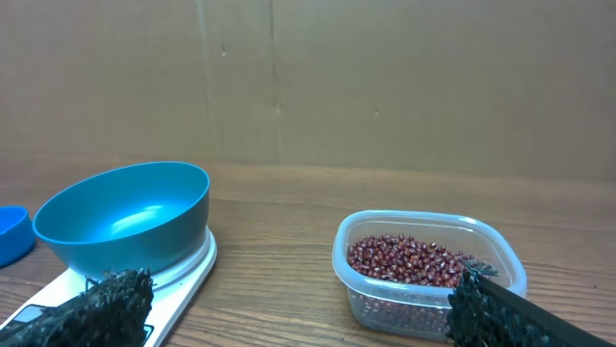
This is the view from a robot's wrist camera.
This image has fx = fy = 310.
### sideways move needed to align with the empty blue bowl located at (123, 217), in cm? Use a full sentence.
The TCP must translate sideways to align with the empty blue bowl located at (123, 217), by 23.0 cm to the left.

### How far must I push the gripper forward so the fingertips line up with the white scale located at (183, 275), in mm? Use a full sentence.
The fingertips would draw level with the white scale located at (183, 275) after a forward move of 179 mm.

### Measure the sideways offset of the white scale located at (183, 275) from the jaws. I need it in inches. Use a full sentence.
Lining my fingers up with the white scale located at (183, 275) takes a sideways move of 5.1 in to the left.

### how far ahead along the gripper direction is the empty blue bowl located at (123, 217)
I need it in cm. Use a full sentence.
The along-axis distance from the fingertips to the empty blue bowl located at (123, 217) works out to 25.8 cm.

